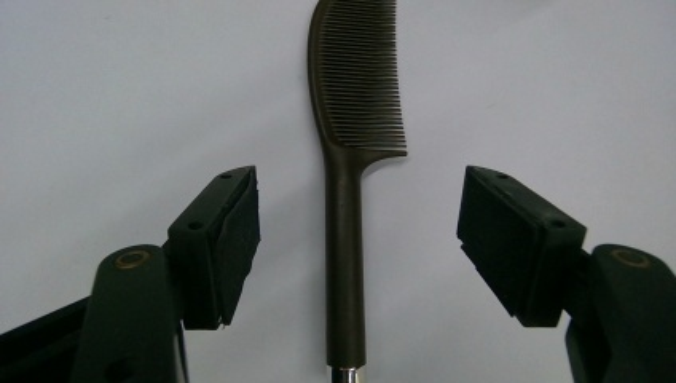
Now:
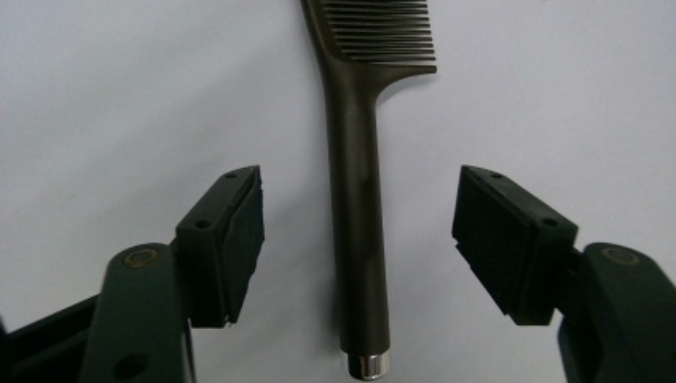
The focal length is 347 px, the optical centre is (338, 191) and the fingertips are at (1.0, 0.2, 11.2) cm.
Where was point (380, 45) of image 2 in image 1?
[365, 135]
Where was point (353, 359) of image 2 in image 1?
[335, 373]
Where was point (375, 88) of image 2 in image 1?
[360, 166]
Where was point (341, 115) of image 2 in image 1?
[335, 183]
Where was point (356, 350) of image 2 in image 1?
[338, 362]
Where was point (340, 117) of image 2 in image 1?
[334, 184]
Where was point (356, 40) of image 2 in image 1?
[348, 132]
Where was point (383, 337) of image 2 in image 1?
[360, 351]
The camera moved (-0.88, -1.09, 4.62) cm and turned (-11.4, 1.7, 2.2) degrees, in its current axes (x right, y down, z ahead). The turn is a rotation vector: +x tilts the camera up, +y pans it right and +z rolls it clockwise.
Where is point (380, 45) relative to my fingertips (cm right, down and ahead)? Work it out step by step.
Same point in image 1: (365, 135)
Lens distortion: small
Without the rotation = (365, 135) rotated by (11.4, -1.7, -2.2) degrees = (352, 60)
Shift in x = 352 - 380 = -28 px
Pixels from centre = 352 - 338 = 14 px
Depth = (focal length * move right - pixels from centre * move ahead) / shift = (347 * (-0.88) - 14 * 4.62) / (-28) = (-305.36 - 64.68) / (-28) = -370.04 / (-28) = 13.2 cm
Right of the camera = (x - centre x) * depth / focal length = (380 - 338) * 13.2 / 347 = 1.6 cm
Down from the camera = (y - centre y) * depth / focal length = (45 - 191) * 13.2 / 347 = -5.6 cm
From the fingertips = (right, down, depth) - fingertips = (1.6, -5.6, 13.2) - (1.0, 0.2, 11.2) = (0.6, -5.8, 2.0) cm
Would the fingertips close on that exact spot? no
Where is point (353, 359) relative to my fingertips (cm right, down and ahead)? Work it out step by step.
Same point in image 1: (335, 373)
Lens distortion: small
Without the rotation = (335, 373) rotated by (11.4, -1.7, -2.2) degrees = (330, 293)
Shift in y = 293 - 359 = -66 px
Pixels from centre = 293 - 191 = 102 px
Depth = (focal length * move down - pixels from centre * move ahead) / shift = (347 * (-1.09) - 102 * 4.62) / (-66) = (-378.23 - 471.24) / (-66) = -849.47 / (-66) = 12.9 cm
Right of the camera = (x - centre x) * depth / focal length = (353 - 338) * 12.9 / 347 = 0.6 cm
Down from the camera = (y - centre y) * depth / focal length = (359 - 191) * 12.9 / 347 = 6.2 cm
From the fingertips = (right, down, depth) - fingertips = (0.6, 6.2, 12.9) - (1.0, 0.2, 11.2) = (-0.4, 6.0, 1.7) cm
Would the fingertips close on that exact spot? no
